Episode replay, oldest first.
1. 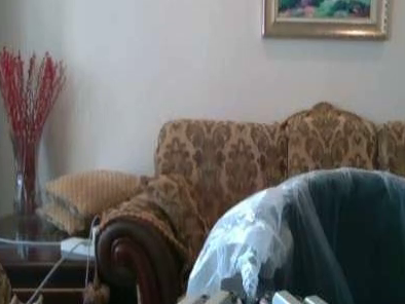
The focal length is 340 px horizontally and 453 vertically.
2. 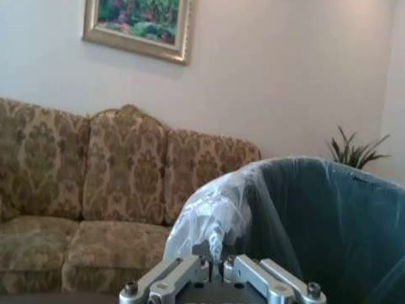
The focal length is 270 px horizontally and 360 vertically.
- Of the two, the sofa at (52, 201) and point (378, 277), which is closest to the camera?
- point (378, 277)
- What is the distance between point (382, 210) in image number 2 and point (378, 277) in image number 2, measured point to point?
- around 5 cm
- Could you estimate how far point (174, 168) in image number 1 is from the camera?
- around 188 cm
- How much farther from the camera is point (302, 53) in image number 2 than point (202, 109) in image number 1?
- 41 cm
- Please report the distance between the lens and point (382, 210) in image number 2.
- around 26 cm
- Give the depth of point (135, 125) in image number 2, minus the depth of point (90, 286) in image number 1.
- 57 cm
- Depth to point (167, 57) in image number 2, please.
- around 222 cm
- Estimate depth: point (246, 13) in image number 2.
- around 243 cm
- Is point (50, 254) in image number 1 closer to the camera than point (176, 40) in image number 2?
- yes
